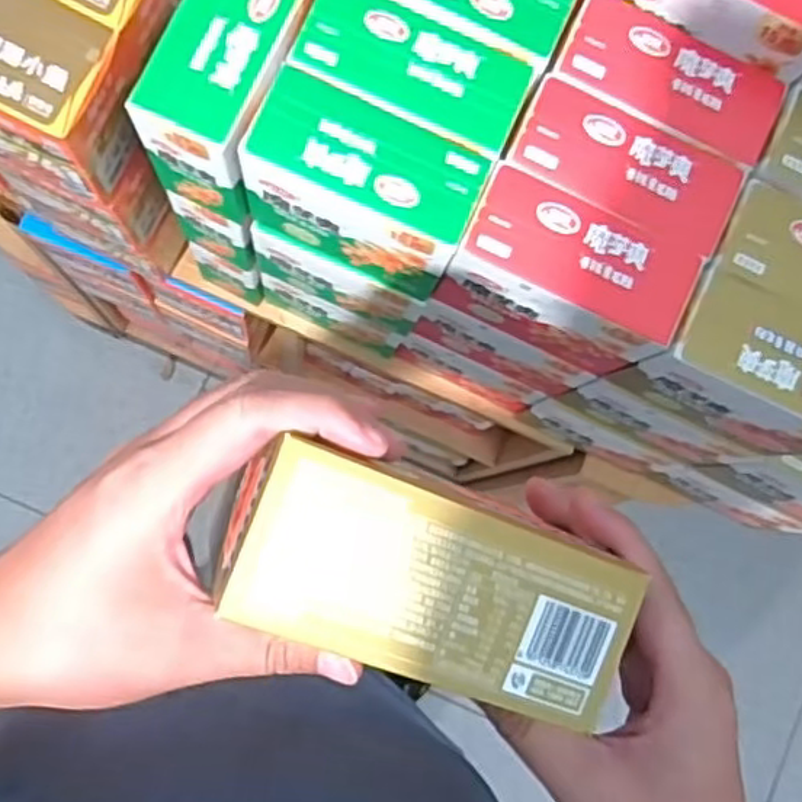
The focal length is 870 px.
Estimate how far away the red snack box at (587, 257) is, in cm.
56.5
